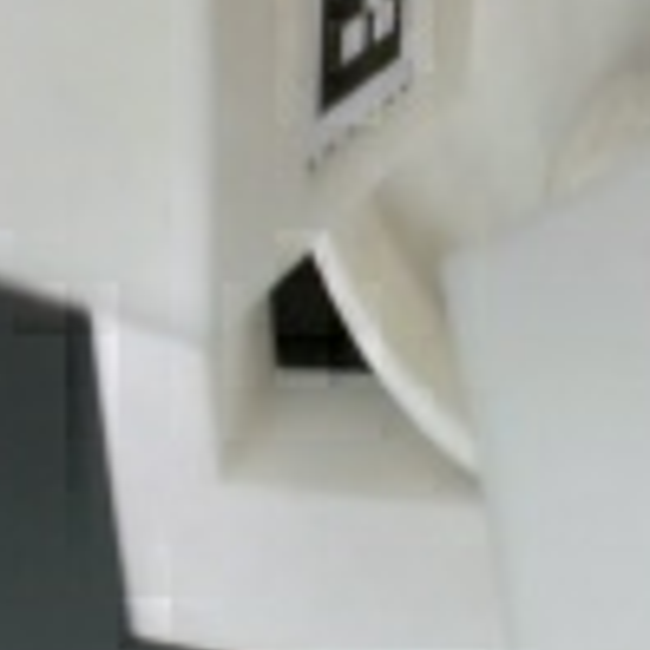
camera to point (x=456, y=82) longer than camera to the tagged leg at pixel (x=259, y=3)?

Yes.

